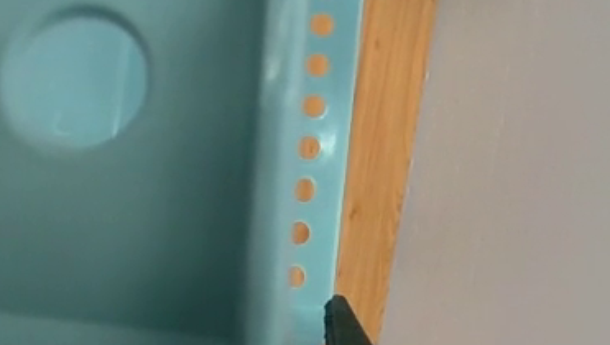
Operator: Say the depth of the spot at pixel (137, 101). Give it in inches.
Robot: 3.3 in
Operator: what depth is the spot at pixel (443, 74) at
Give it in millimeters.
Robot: 699 mm
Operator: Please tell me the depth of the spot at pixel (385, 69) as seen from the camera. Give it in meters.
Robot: 0.646 m
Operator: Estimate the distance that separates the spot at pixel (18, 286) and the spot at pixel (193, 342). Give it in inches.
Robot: 0.8 in
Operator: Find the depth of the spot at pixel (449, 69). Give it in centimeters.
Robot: 69.6 cm
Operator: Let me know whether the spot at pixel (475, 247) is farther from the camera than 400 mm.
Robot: yes
